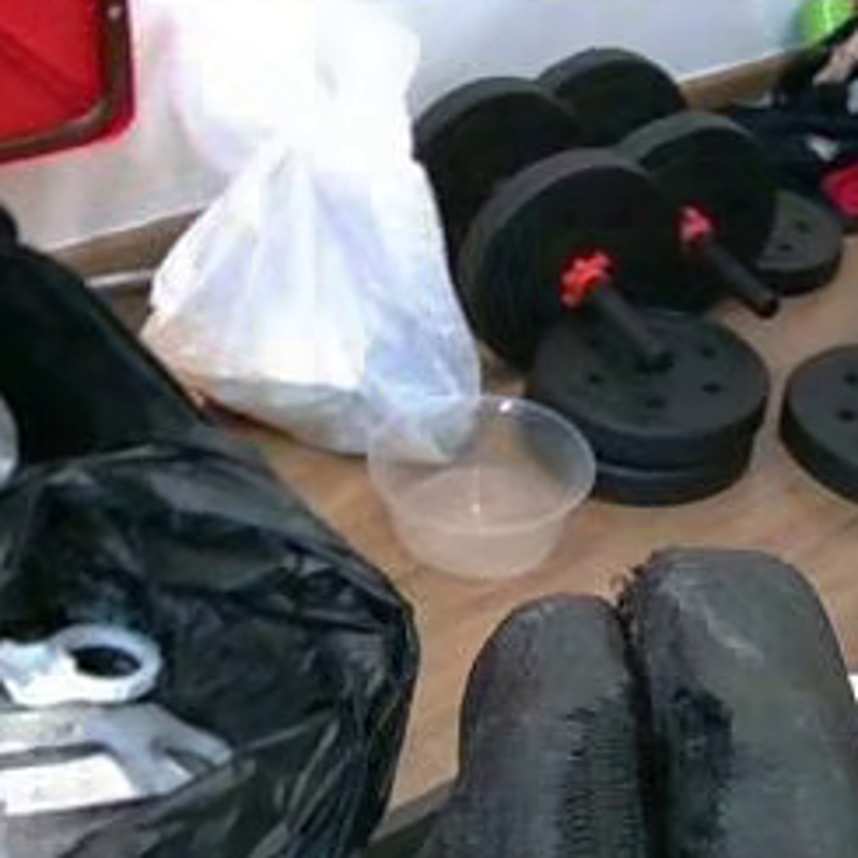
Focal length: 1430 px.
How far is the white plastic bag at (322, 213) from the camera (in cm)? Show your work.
True size ≈ 35.3 cm
Edge pixels: (305, 440), (338, 7)
Size in the image = √((338 - 305)² + (440 - 7)²) = 434 px
Depth = focal length × true size / size in the image = 1430 × 35.3 / 434 = 116.3 cm
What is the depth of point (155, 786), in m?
0.72
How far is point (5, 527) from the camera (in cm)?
75.6
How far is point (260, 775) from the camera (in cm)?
66.8
